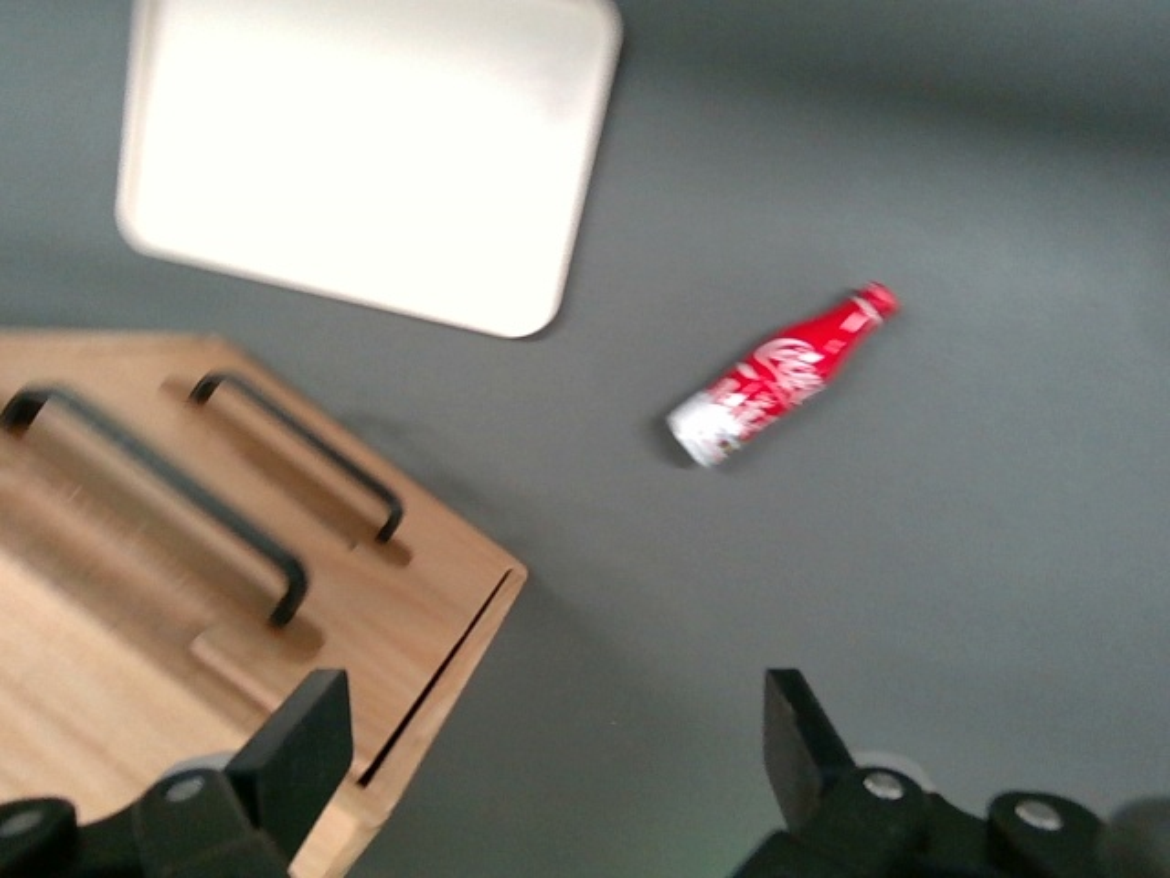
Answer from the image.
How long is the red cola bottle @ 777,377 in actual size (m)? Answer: 0.194 m
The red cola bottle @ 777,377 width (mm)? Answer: 55 mm
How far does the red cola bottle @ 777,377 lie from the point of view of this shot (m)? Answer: 0.531 m
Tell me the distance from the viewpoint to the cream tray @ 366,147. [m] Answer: 0.576 m
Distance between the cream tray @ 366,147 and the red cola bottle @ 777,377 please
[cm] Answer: 38.2 cm
